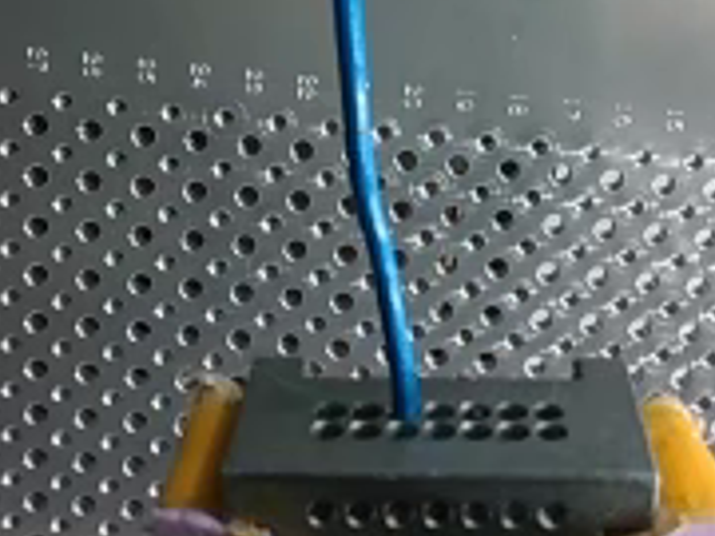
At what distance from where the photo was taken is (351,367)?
1.607ft

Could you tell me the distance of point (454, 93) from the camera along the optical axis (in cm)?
45.1

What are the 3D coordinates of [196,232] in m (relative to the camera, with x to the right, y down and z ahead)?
(-0.064, -0.014, 0.479)

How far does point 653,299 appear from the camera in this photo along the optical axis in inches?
18.68

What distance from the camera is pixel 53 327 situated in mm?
488

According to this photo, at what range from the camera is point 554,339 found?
0.481 metres

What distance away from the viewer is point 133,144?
462 mm

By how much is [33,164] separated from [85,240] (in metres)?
0.035

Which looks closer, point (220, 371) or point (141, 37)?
point (141, 37)

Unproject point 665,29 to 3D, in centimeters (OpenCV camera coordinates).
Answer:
(11.5, -8.9, 43.9)

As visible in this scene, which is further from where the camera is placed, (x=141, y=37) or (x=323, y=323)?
(x=323, y=323)

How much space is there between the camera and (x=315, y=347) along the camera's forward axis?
48.7 centimetres

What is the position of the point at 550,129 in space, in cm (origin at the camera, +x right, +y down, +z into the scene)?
(7.4, -5.3, 45.4)

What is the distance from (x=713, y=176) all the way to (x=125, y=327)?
0.788ft

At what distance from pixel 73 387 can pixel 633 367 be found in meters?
0.229

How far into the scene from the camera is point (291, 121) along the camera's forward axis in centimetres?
45.7

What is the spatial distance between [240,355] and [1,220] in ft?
0.349

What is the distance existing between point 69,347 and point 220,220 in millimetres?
83

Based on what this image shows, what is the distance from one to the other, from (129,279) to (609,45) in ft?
0.683

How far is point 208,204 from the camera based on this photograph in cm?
46.9
